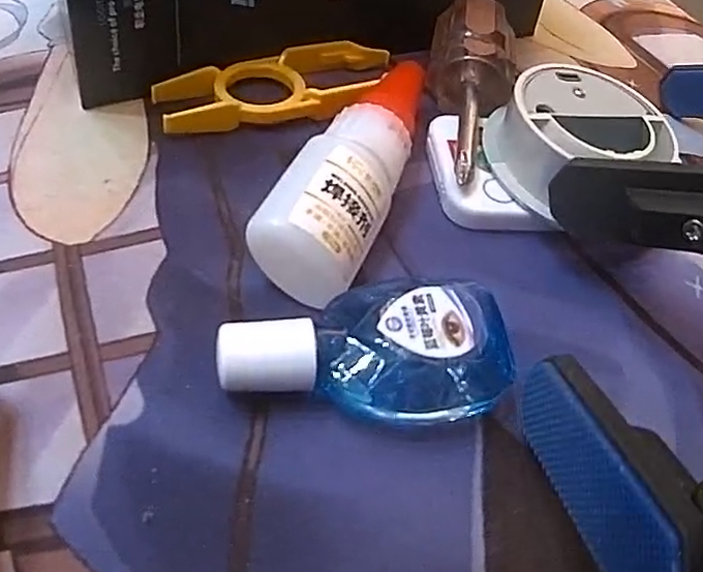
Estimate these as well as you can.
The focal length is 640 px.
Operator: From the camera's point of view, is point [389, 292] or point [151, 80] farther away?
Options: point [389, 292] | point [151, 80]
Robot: point [151, 80]
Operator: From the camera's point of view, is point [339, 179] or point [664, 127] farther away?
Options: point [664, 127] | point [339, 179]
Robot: point [664, 127]
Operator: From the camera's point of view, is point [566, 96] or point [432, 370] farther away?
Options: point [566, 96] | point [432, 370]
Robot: point [566, 96]
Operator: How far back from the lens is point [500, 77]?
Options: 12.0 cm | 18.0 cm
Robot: 18.0 cm
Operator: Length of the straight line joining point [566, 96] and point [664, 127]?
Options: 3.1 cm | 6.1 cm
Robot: 3.1 cm
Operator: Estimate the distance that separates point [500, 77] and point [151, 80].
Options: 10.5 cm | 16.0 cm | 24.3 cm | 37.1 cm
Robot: 10.5 cm
